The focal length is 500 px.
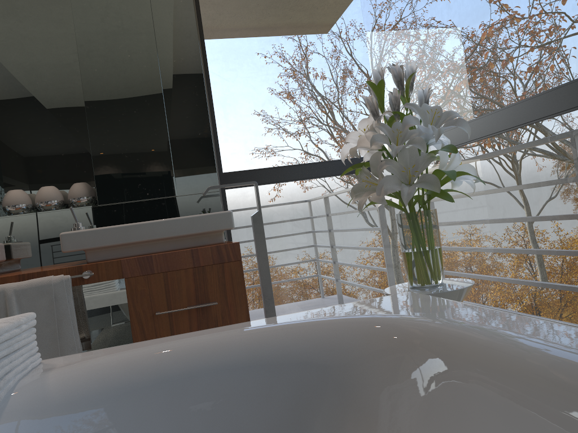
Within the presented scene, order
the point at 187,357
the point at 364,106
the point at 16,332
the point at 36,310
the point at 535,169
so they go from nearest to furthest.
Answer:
the point at 16,332 < the point at 187,357 < the point at 36,310 < the point at 535,169 < the point at 364,106

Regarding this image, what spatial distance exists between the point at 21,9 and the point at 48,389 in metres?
2.41

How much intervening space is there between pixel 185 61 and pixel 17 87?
92cm

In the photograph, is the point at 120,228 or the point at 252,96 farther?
the point at 252,96

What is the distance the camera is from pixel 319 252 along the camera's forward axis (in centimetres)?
528

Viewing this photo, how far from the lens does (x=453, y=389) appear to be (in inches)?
37.6

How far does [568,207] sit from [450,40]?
1800mm

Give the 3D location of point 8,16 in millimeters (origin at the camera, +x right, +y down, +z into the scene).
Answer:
(-1516, -1059, 2708)

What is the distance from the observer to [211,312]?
2.21 metres

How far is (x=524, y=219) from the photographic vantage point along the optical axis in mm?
5177

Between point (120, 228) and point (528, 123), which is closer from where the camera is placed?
point (528, 123)

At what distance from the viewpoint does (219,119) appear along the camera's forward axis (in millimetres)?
5208

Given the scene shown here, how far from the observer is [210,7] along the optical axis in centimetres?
826

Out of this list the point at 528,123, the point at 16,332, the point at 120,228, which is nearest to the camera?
the point at 16,332

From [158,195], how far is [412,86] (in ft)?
4.73

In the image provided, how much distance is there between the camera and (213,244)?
2.35 metres

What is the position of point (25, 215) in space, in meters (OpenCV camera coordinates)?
(-1.30, 0.02, 2.48)

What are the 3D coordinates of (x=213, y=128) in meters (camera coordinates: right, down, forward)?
(-0.42, -0.45, 2.74)

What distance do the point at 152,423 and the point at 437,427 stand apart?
62 centimetres

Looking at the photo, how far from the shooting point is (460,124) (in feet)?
5.21

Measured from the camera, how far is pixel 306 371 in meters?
1.20

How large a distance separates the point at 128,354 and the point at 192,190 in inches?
60.4

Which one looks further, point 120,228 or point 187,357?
point 120,228
